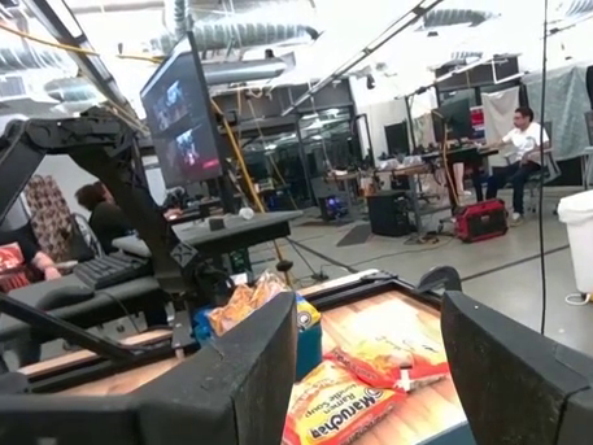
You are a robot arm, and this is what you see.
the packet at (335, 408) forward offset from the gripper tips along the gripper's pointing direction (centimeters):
23
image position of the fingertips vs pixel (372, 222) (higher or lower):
lower
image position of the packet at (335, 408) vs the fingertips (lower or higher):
lower
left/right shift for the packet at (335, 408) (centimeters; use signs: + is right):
-1
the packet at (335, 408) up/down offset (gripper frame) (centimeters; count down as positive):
25
